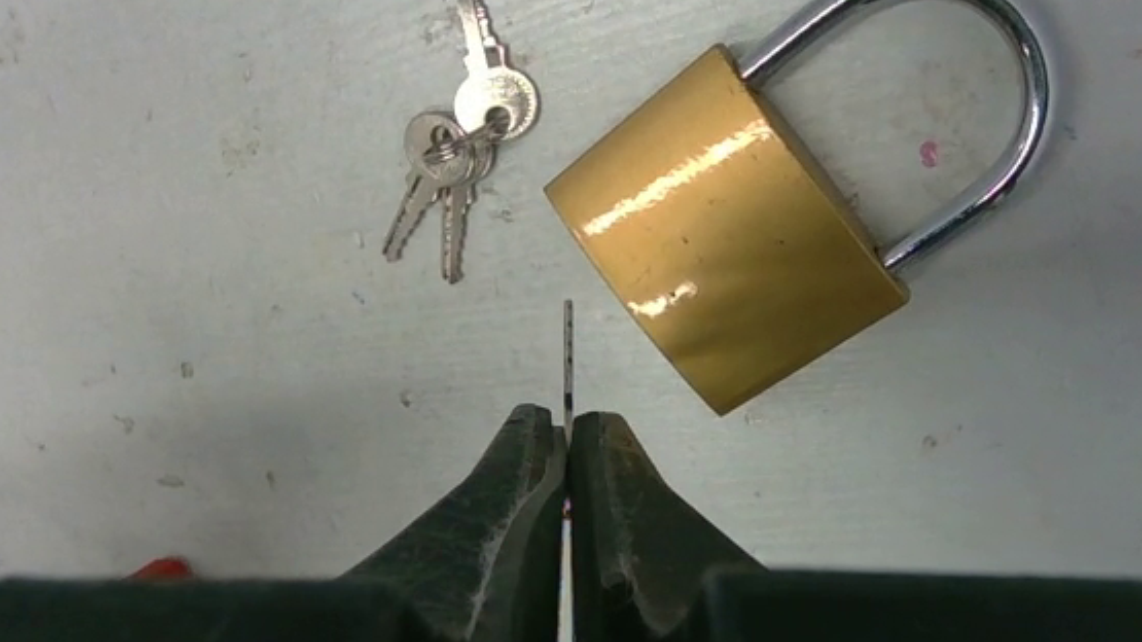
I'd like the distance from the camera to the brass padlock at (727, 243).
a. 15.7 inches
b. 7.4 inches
b. 7.4 inches

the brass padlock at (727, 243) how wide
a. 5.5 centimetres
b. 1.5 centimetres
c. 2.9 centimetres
a. 5.5 centimetres

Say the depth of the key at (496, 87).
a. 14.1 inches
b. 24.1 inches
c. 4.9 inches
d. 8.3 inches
d. 8.3 inches

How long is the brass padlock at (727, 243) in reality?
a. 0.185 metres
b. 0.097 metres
b. 0.097 metres

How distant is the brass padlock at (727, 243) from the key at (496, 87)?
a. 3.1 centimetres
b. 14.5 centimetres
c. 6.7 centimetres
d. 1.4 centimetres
c. 6.7 centimetres

